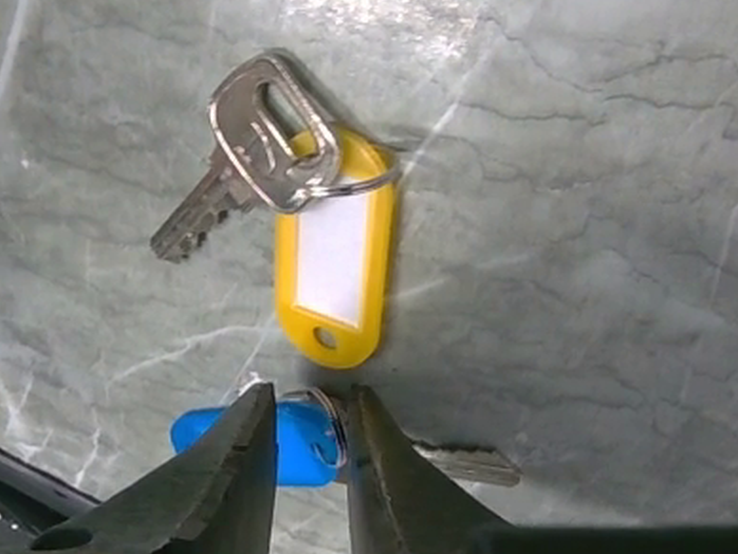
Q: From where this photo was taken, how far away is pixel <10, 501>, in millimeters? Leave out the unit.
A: 245
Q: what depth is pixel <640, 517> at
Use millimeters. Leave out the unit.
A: 141
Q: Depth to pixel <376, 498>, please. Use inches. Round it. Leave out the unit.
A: 4
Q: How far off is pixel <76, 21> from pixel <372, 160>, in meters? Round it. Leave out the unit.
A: 0.06
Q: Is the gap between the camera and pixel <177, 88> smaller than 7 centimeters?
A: Nope
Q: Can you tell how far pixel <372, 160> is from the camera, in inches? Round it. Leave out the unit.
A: 5
